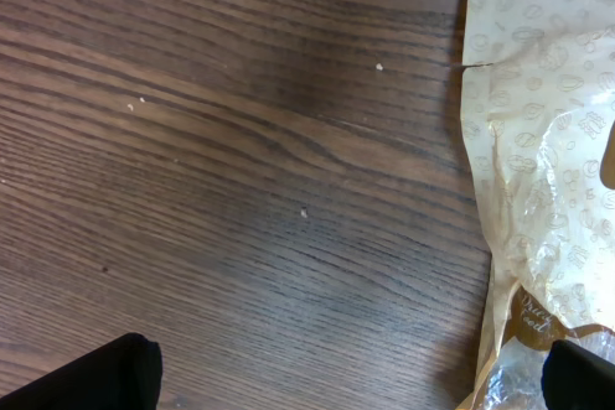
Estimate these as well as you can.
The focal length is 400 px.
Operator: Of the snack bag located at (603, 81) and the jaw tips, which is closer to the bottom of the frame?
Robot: the jaw tips
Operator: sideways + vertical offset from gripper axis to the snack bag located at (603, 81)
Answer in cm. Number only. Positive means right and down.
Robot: [7.2, -5.7]
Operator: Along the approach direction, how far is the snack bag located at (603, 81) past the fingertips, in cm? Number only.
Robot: 4.5
